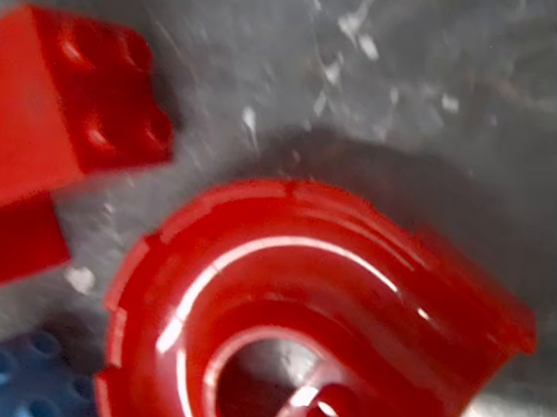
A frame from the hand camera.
From the viewpoint of this photo, the spot at column 298, row 132 is one hundred thirty-five millimetres away.
From the camera's viewpoint, the closer of the spot at column 118, row 322 and the spot at column 60, row 264 is the spot at column 118, row 322.
The spot at column 167, row 363 sits one hundred forty-one millimetres from the camera.
